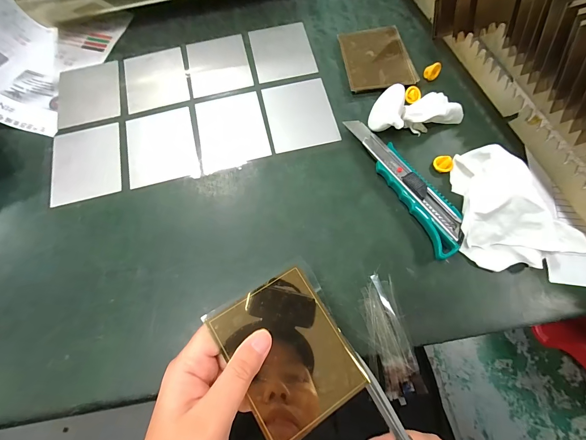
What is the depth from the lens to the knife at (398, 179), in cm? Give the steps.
Opposite edges: (357, 120), (451, 255)
Physical size parallel to the image plane: about 17.6 cm
Size in pixels = sqrt((451 - 357)^2 + (255 - 120)^2) = 165 px
Focal length: about 290 px
Depth = focal length * physical size / size in pixels = 290 * 17.6 / 165 = 30.9 cm
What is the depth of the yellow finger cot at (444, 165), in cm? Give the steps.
Opposite edges: (432, 164), (453, 164)
Physical size parallel to the image plane: about 2.3 cm
Size in pixels = 453 - 432 = 21 px
Depth = focal length * physical size / size in pixels = 290 * 2.3 / 21 = 31.8 cm
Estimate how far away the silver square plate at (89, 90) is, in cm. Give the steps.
Opposite edges: (117, 61), (58, 129)
Physical size parallel to the image plane: about 12.0 cm
Size in pixels = sqrt((117 - 58)^2 + (129 - 61)^2) = 90 px
Depth = focal length * physical size / size in pixels = 290 * 12.0 / 90 = 38.7 cm
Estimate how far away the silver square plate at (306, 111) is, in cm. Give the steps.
Opposite edges: (268, 122), (331, 109)
Physical size parallel to the image plane: about 8.0 cm
Size in pixels = sqrt((331 - 268)^2 + (122 - 109)^2) = 64 px
Depth = focal length * physical size / size in pixels = 290 * 8.0 / 64 = 36.2 cm
